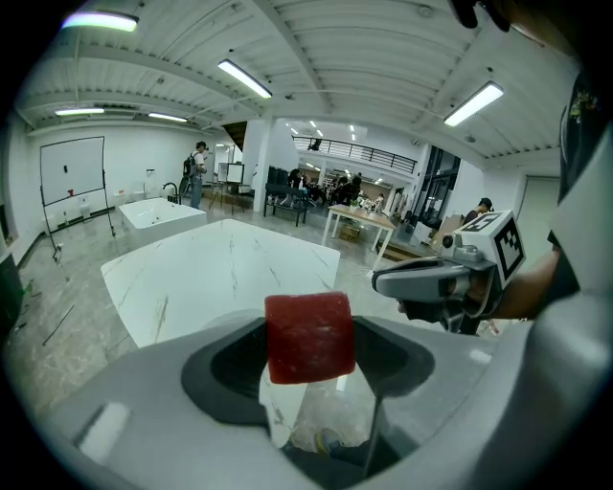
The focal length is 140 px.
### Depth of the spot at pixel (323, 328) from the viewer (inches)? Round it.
4in

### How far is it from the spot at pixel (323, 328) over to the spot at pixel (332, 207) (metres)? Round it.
2.23m

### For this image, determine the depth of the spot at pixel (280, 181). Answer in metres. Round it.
4.48m

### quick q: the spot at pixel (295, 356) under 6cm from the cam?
No

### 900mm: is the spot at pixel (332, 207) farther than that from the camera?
Yes

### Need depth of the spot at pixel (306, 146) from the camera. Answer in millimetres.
5421mm

